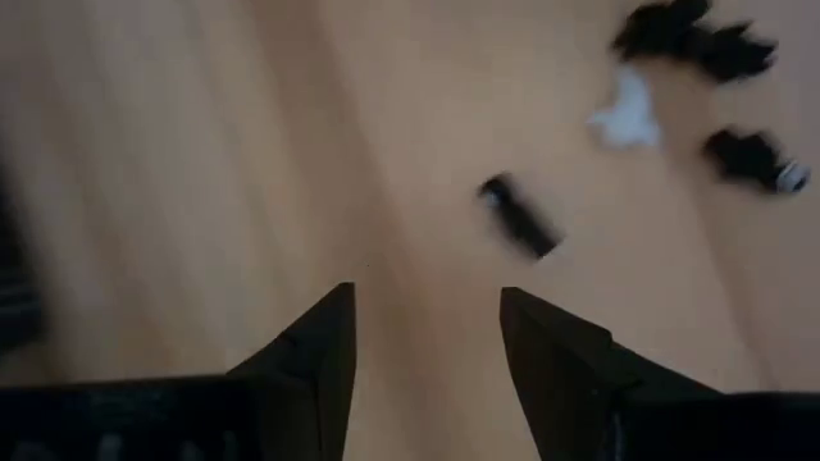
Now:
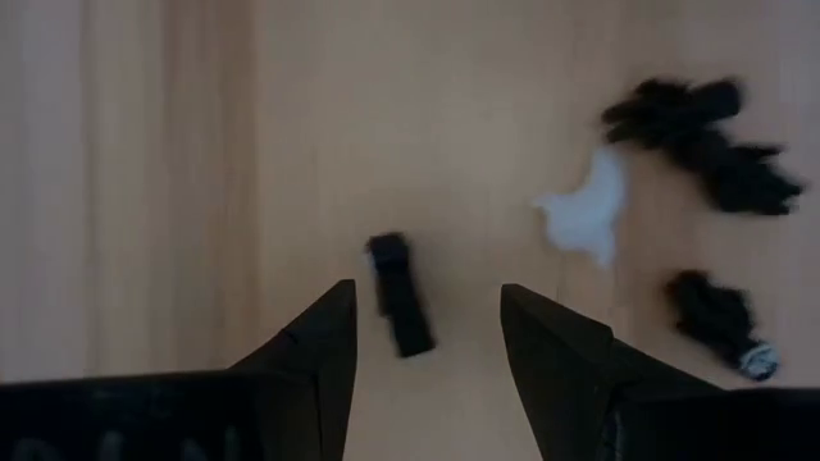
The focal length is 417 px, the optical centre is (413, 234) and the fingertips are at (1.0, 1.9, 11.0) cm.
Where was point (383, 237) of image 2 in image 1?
[491, 180]
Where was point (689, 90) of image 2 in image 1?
[668, 5]
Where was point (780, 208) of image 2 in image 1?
[764, 64]
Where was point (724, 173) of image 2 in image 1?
[709, 57]
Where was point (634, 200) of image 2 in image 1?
[658, 96]
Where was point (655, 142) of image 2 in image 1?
[658, 50]
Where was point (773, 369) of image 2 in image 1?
[804, 175]
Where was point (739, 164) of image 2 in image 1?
[724, 43]
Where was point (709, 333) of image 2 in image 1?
[747, 171]
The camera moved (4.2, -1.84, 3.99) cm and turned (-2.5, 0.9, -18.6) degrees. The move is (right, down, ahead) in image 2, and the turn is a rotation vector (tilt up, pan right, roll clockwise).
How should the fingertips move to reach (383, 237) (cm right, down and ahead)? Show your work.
Match in image 1: (491, 180)
Lens distortion: small
With the camera's turn undone = (491, 180) rotated by (2.5, -0.9, 18.6) degrees = (501, 189)
Parallax in x = 501 − 383 = 118 px
Pixels from centre = 501 − 413 = 88 px
Depth = (focal length × move right − pixels from centre × move ahead) ÷ parallax = (417 × 4.2 − 88 × 3.99) ÷ 118 = (1751.4 − 351.12) ÷ 118 = 1400.28 ÷ 118 = 11.9 cm
Right of the camera = (x − centre x) × depth ÷ focal length = (383 − 413) × 11.9 ÷ 417 = -0.9 cm
Down from the camera = (y − centre y) × depth ÷ focal length = (237 − 234) × 11.9 ÷ 417 = 0.1 cm
Offset = (right, down, depth) − fingertips = (-0.9, 0.1, 11.9) − (1.0, 1.9, 11.0) = (-1.9, -1.8, 0.9) cm
Between the fingers? no
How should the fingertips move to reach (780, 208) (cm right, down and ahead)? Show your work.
Match in image 1: (764, 64)
Lens distortion: small
With the camera's turn undone = (764, 64) rotated by (2.5, -0.9, 18.6) degrees = (796, 166)
Parallax in y = 166 − 208 = -42 px
Pixels from centre = 166 − 234 = -68 px
Depth = (focal length × move down − pixels from centre × move ahead) ÷ parallax = (417 × (-1.84) − (-68) × 3.99) ÷ (-42) = (-767.28 − (-271.32)) ÷ (-42) = -495.96 ÷ (-42) = 11.8 cm
Right of the camera ≈ 10.6 cm
Down from the camera ≈ -0.8 cm
Offset = (right, down, depth) − fingertips = (10.6, -0.8, 11.8) − (1.0, 1.9, 11.0) = (9.6, -2.7, 0.8) cm
Between the fingers? no
